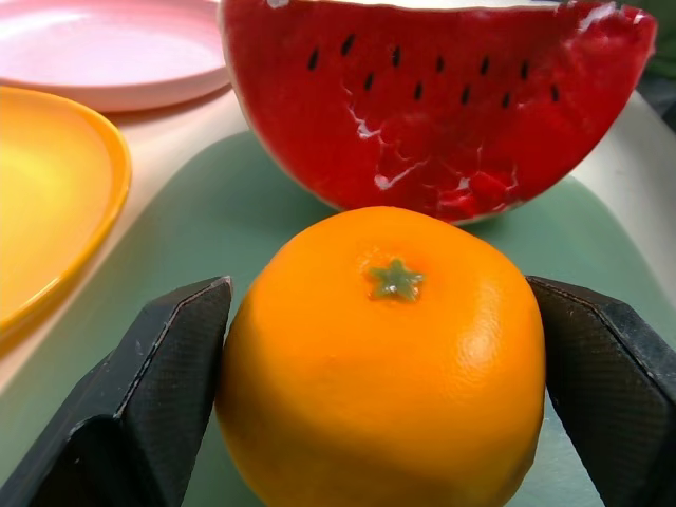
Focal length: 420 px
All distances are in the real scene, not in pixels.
[request] dist pixel (105, 267) to pixel (473, 241)? Use a full sentence.
[reply] As the crow flies, pixel (105, 267) to pixel (473, 241) is 5.2 in.
[request] How much farther than pixel (423, 225) is pixel (279, 69) from the camera? Use a full sentence.
[reply] The front-to-back separation from pixel (423, 225) back to pixel (279, 69) is 2.1 in.
[request] What distance is pixel (105, 267) from the camera at? Use a full sentence.
[reply] Pixel (105, 267) appears at a camera distance of 6.0 in.
[request] Need to know the nearer one: pixel (473, 241) or pixel (374, 351). Use a full sentence.
[reply] Comparing pixel (473, 241) and pixel (374, 351), the smaller distance from the camera belongs to pixel (374, 351).
[request] Distance of pixel (314, 38) from the lens? Use a full sentence.
[reply] Relative to the camera, pixel (314, 38) sits at a depth of 5.7 in.
[request] What's the 3D distance pixel (279, 69) to pixel (374, 351)? Use a full sentence.
[reply] From pixel (279, 69) to pixel (374, 351) it is 4.6 in.
[request] Report the depth value at pixel (488, 181). Use a full sentence.
[reply] The photo places pixel (488, 181) at a depth of 6.6 in.
[request] How far off is pixel (488, 181) from pixel (423, 225)? Use a full sentence.
[reply] A string stretched from pixel (423, 225) to pixel (488, 181) would measure 3.4 in.
